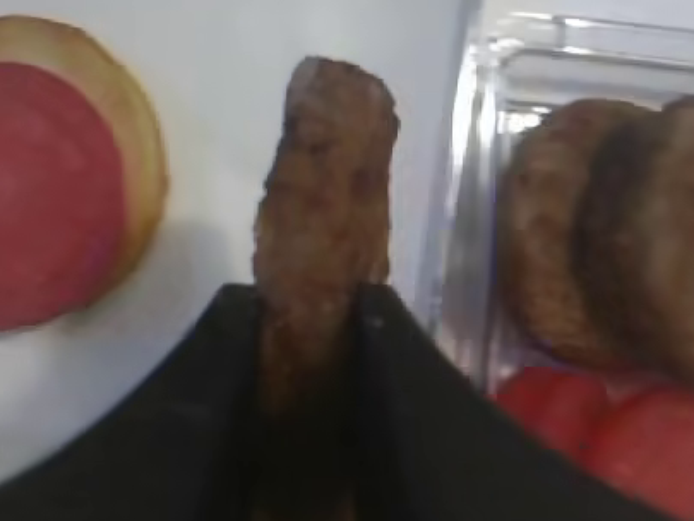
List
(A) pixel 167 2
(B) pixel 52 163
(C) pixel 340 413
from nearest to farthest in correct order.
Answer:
(C) pixel 340 413
(B) pixel 52 163
(A) pixel 167 2

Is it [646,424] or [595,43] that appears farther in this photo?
[595,43]

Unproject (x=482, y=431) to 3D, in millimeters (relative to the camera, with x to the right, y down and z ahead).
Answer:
(13, 16, 81)

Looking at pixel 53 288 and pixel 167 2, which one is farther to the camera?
pixel 167 2

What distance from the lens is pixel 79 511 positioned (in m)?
0.063

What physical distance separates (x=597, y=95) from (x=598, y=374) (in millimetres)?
96

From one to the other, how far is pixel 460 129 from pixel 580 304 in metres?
0.072

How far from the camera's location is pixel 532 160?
0.849 feet

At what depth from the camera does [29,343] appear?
11.02 inches

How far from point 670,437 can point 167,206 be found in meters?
0.177

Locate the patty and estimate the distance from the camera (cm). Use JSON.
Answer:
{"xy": [323, 221], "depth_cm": 11.3}

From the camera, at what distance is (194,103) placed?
11.17 inches

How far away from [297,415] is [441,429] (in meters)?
0.036

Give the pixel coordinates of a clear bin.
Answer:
[648, 48]

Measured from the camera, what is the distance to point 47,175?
0.836 feet

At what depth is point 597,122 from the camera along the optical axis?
265mm

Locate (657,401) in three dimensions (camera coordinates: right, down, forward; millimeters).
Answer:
(95, 43, 269)

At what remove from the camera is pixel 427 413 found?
0.275 ft

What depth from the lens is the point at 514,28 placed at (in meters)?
0.292
